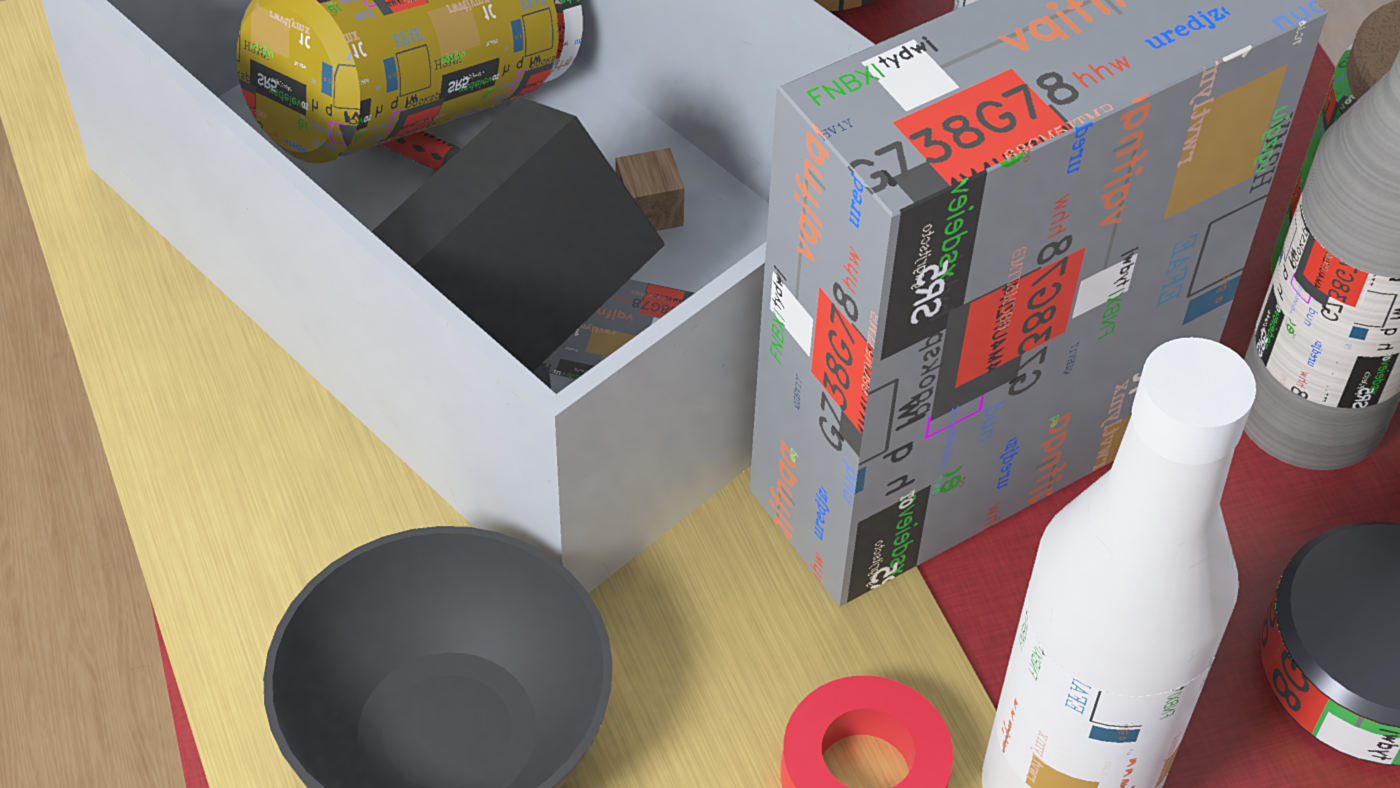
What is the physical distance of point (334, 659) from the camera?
788 mm

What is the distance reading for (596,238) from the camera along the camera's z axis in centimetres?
82.4

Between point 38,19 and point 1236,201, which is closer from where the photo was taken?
point 1236,201

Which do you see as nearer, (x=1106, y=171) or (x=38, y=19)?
(x=1106, y=171)

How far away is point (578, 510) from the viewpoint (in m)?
0.780

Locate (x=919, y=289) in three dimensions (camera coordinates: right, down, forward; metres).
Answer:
(0.067, -0.032, 0.692)

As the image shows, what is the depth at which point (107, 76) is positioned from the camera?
34.10 inches

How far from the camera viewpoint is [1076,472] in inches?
33.70

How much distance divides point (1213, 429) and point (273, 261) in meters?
0.392

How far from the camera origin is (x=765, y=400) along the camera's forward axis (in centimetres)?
80.2

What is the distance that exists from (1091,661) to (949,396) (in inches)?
4.80

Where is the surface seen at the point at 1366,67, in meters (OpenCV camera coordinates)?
(0.242, -0.119, 0.818)

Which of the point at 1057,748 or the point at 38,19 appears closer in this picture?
the point at 1057,748

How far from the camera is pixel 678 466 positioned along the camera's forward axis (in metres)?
0.817

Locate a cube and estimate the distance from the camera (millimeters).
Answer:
(654, 186), 914 millimeters

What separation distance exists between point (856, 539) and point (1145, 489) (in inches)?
7.36

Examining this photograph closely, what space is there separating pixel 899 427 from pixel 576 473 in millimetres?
110

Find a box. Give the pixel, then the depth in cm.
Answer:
(524, 230), 80.7 cm

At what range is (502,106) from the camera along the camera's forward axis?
0.971 meters
